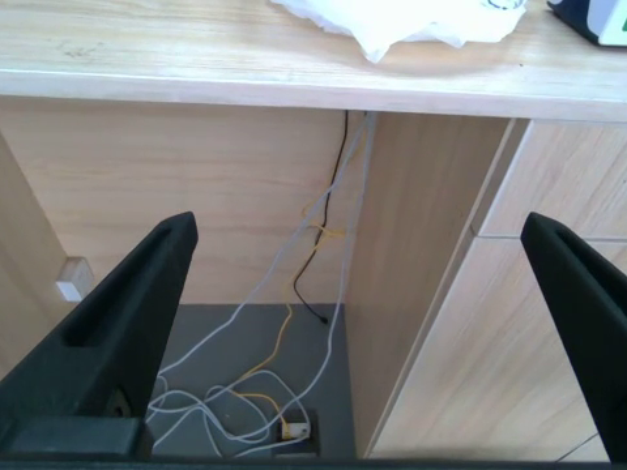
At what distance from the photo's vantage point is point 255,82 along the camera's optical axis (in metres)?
0.328

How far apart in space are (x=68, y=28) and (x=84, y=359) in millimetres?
391

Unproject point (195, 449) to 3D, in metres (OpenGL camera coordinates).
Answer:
(-0.276, -0.502, -1.003)

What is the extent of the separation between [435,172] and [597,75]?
193 mm

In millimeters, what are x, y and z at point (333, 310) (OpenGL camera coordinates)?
(55, -214, -1213)

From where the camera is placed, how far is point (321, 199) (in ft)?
3.136

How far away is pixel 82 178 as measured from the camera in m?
0.914

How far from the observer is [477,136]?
0.408 meters

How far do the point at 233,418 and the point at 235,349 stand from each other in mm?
173

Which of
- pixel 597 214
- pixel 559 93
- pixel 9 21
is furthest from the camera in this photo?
pixel 597 214

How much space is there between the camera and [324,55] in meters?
0.359

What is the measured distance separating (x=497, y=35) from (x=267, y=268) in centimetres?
87.4

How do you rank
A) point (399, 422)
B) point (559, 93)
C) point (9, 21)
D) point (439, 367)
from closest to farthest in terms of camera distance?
1. point (559, 93)
2. point (9, 21)
3. point (439, 367)
4. point (399, 422)

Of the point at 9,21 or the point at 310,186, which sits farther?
the point at 310,186

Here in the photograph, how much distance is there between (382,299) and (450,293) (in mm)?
302

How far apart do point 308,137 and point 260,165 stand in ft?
0.391

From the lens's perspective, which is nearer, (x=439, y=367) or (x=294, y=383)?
(x=439, y=367)

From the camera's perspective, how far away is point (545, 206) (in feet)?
1.354

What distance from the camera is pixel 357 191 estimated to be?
3.051 ft

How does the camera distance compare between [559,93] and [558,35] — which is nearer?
[559,93]

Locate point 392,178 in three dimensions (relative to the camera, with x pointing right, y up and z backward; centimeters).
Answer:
(12.8, 9.1, -70.1)

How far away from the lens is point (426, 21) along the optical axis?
1.039 ft

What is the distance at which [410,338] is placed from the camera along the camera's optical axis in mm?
599
